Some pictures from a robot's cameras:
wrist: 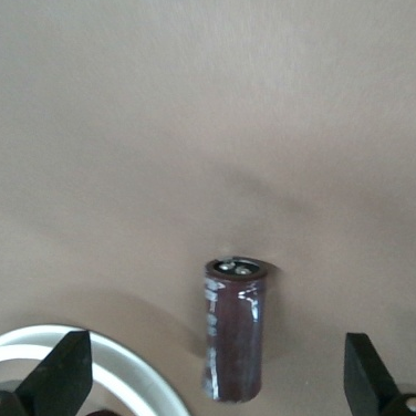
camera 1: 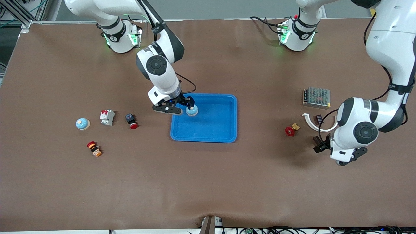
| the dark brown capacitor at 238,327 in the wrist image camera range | 19.2 cm |
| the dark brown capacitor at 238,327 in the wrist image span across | 2.6 cm |
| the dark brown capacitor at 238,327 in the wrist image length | 6.5 cm |
